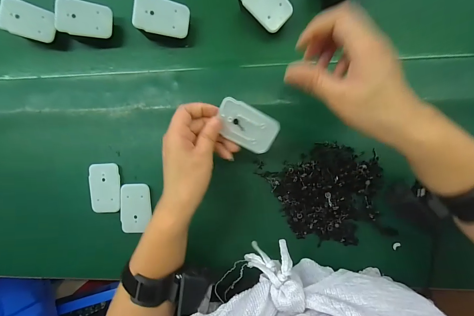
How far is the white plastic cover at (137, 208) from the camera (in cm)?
36.2
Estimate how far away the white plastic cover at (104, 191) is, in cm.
36.7
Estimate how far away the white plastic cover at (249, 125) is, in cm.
29.0
